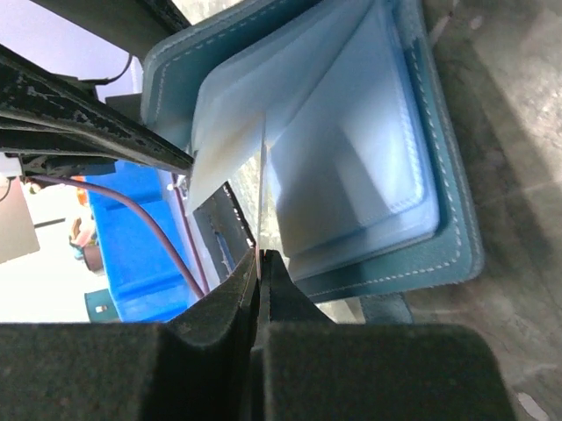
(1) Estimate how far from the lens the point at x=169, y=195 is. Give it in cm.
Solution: 57.2 centimeters
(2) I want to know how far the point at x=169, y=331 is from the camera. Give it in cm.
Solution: 3.6 centimeters
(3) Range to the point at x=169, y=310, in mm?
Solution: 629 millimeters
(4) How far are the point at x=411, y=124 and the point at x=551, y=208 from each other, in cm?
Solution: 3.5 centimeters
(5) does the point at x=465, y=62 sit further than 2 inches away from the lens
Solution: yep
